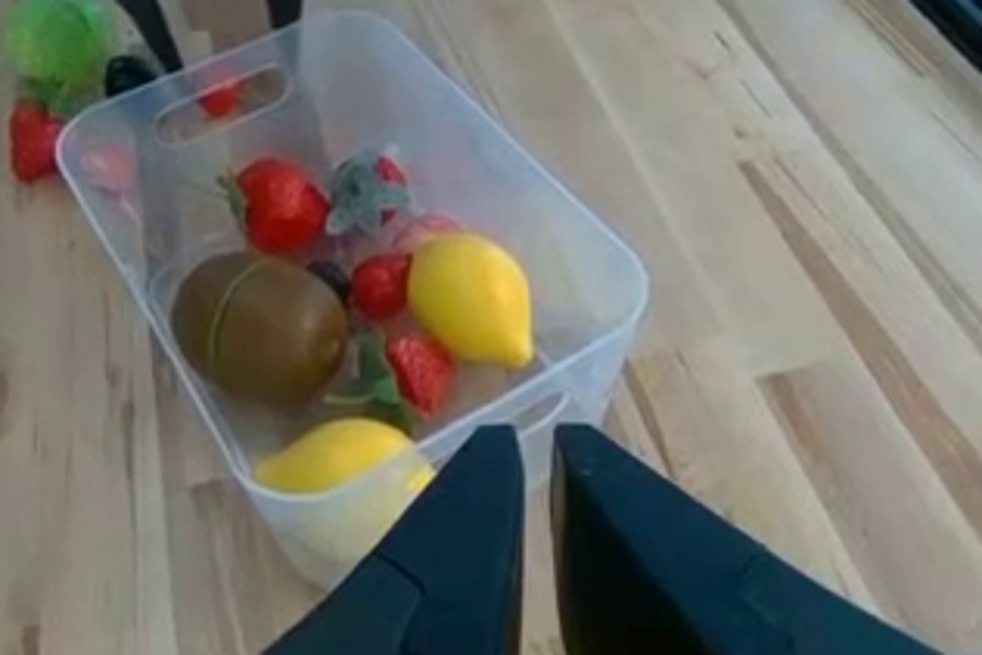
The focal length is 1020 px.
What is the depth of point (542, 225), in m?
0.36
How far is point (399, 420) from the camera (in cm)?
34.9
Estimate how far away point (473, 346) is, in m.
0.33
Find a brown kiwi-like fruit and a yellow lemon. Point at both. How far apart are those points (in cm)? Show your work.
Brown kiwi-like fruit: pixel (259, 318), depth ≈ 35.5 cm
Yellow lemon: pixel (467, 277), depth ≈ 33.1 cm
Offset across the image ≈ 7.4 cm
Depth offset = 35.5 - 33.1 = 2.4 cm
Straight-line distance = √(offset across the image² + depth offset²) = √(7.4² + 2.4²) = 7.8 cm
